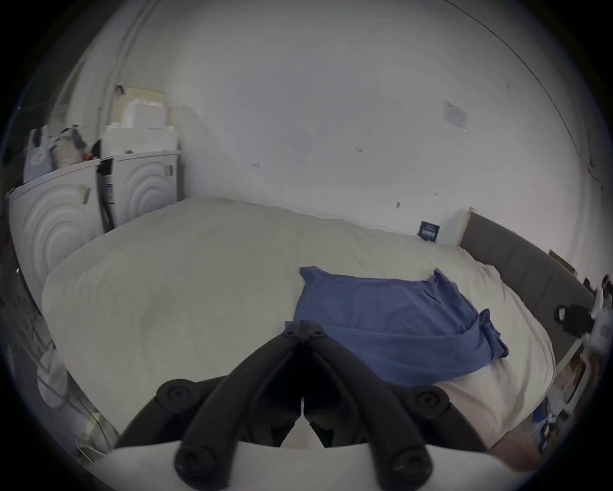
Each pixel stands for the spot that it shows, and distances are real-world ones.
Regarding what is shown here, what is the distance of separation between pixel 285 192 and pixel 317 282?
2.718 feet

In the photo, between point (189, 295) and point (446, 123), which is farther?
point (446, 123)

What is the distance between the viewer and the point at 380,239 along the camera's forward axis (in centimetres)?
89.3

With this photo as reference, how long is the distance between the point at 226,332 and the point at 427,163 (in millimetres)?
1367

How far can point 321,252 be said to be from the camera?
0.648 meters

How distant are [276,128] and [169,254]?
957 millimetres

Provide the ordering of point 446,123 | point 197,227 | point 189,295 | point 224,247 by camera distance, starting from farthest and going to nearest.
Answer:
point 446,123, point 197,227, point 224,247, point 189,295

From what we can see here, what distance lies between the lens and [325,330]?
335mm

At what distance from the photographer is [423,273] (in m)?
0.613

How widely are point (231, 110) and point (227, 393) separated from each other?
1403mm

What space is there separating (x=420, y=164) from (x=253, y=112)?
1.144 m

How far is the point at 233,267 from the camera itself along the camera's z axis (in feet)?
1.554

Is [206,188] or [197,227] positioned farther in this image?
[206,188]

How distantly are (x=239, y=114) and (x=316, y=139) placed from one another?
0.556 metres

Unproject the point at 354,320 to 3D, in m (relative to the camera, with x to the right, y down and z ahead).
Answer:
(0.105, 0.163, 0.368)

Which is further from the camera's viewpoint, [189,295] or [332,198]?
[332,198]

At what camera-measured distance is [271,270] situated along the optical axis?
494 millimetres

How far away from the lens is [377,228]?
117.4cm

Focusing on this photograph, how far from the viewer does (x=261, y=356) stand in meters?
0.071

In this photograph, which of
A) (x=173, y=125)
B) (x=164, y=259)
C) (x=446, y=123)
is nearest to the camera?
(x=164, y=259)

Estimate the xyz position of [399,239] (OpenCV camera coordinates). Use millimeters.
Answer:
(530, -37, 955)

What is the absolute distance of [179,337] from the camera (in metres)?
0.249

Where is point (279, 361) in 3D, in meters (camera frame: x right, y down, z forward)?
(-0.012, 0.052, 0.071)
